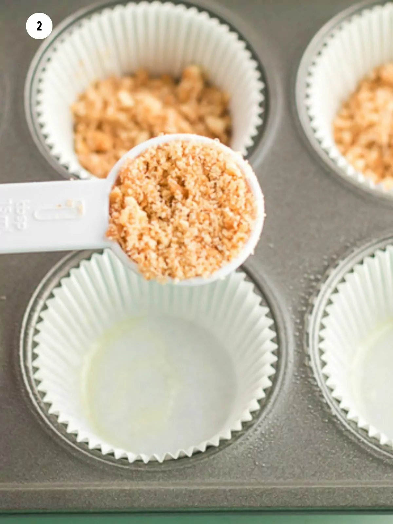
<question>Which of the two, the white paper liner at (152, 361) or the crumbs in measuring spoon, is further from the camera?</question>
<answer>white paper liner</answer>
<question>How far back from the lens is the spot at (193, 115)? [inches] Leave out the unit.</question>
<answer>12.8</answer>
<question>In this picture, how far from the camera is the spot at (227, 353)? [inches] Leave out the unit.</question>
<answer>11.8</answer>
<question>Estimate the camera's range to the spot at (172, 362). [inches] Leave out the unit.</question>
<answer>11.8</answer>
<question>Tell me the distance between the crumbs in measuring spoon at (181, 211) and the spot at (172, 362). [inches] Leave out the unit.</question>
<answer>2.5</answer>
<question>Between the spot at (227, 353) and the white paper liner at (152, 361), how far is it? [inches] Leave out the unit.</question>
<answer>0.9</answer>
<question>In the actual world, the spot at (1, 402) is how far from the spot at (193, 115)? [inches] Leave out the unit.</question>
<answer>4.4</answer>
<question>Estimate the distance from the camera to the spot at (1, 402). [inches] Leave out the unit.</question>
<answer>10.7</answer>
